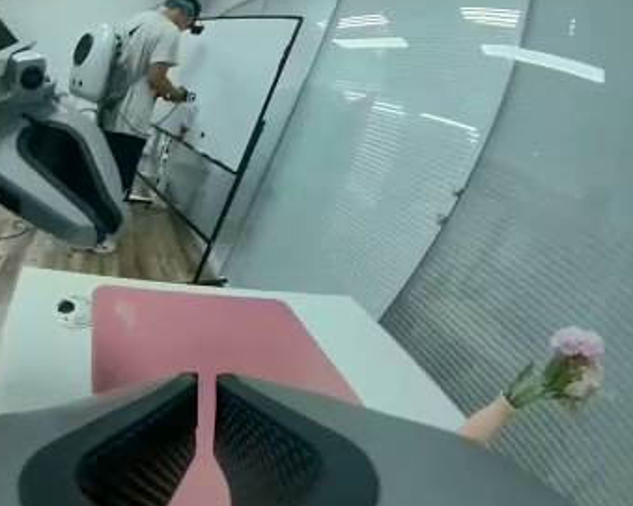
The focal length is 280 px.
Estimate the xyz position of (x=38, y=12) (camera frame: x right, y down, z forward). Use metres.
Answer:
(-3.167, -3.148, 1.641)

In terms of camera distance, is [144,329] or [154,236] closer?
[144,329]

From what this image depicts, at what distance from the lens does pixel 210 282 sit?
1798 mm

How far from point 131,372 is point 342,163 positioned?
4.036ft

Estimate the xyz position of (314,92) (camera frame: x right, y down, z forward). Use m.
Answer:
(0.033, -0.886, 1.477)

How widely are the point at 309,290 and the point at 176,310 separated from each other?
98.3 centimetres

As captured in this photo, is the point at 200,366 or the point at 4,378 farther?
the point at 200,366

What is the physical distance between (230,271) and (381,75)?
1.462 meters

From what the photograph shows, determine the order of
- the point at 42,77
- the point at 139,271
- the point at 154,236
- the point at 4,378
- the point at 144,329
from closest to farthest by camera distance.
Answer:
the point at 42,77, the point at 4,378, the point at 144,329, the point at 139,271, the point at 154,236

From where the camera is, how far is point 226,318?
1.528 feet

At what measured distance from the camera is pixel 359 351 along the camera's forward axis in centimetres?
60.7

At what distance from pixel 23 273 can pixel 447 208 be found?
1.125m

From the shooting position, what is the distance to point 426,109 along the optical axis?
1039mm

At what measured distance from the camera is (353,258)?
1219 millimetres

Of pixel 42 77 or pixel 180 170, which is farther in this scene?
pixel 180 170

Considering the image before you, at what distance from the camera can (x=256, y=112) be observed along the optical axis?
131.8 centimetres

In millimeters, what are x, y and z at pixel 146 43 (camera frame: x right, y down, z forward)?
(-803, -1120, 1066)

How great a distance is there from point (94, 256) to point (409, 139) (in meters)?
1.870

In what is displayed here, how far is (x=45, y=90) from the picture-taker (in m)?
0.112

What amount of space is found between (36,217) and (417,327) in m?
1.059

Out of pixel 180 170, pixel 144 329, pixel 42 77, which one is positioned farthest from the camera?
pixel 180 170

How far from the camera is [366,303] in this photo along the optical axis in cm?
115.2

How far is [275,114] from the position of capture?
1.674m
